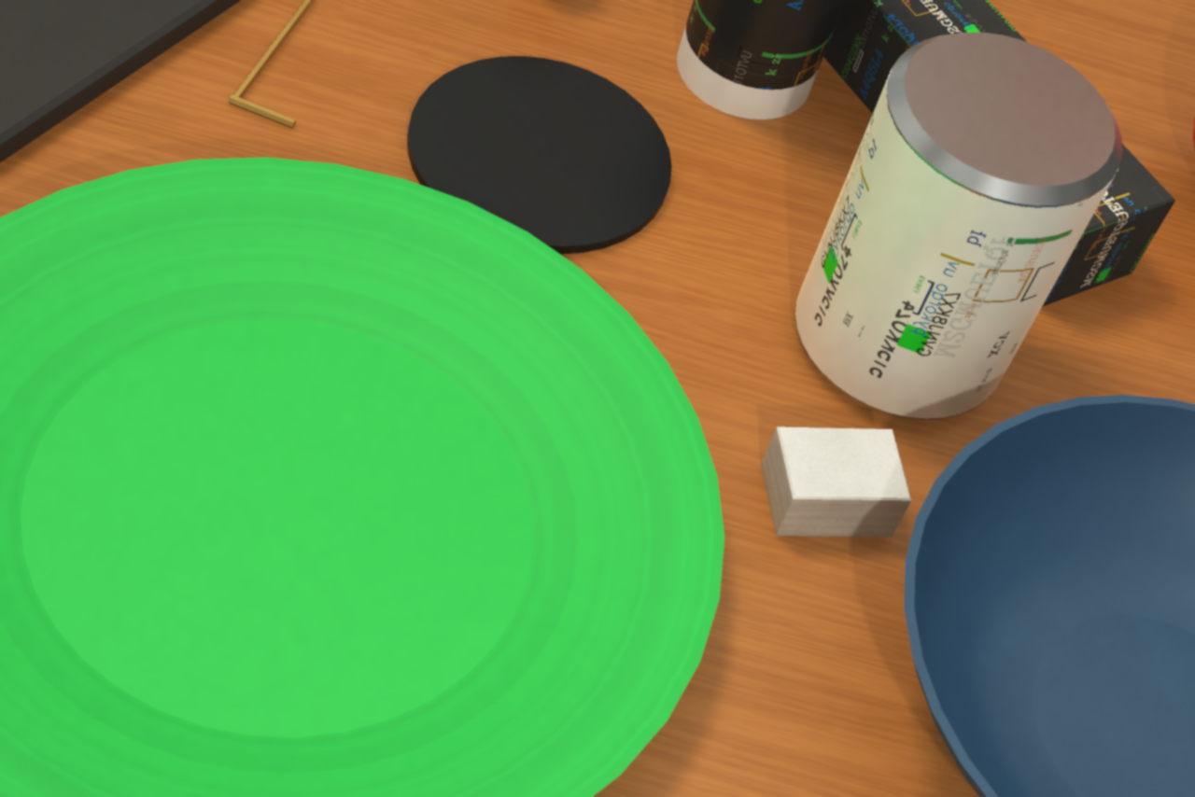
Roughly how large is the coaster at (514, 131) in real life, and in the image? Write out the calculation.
Physical size ≈ 9.4 cm
Endpoints: (427, 88), (661, 205)
Size in the image = sqrt((661 - 427)^2 + (205 - 88)^2) = 262 px
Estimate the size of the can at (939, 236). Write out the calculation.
Physical size ≈ 12.6 cm
Endpoints: (850, 397), (1043, 49)
Size in the image = sqrt((1043 - 850)^2 + (397 - 49)^2) = 398 px
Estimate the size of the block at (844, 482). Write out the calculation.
Physical size ≈ 4.4 cm
Endpoints: (765, 482), (906, 482)
Size in the image = 906 - 765 = 141 px
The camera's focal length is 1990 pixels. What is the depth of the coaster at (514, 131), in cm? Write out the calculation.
Depth = focal length * physical size / size in the image = 1990 * 9.4 / 262 = 71.4 cm
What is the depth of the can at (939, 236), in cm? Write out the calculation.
Depth = focal length * physical size / size in the image = 1990 * 12.6 / 398 = 63.0 cm
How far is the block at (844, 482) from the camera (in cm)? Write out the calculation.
Depth = focal length * physical size / size in the image = 1990 * 4.4 / 141 = 62.1 cm
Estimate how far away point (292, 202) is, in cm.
64.2
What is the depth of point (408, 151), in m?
0.69
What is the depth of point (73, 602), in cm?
55.0
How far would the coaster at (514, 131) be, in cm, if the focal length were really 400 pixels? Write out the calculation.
Depth = focal length * physical size / size in the image = 400 * 9.4 / 262 = 14.4 cm
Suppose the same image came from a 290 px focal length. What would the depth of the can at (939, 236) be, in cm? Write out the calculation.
Depth = focal length * physical size / size in the image = 290 * 12.6 / 398 = 9.2 cm
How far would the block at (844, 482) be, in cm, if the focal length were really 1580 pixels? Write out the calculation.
Depth = focal length * physical size / size in the image = 1580 * 4.4 / 141 = 49.3 cm
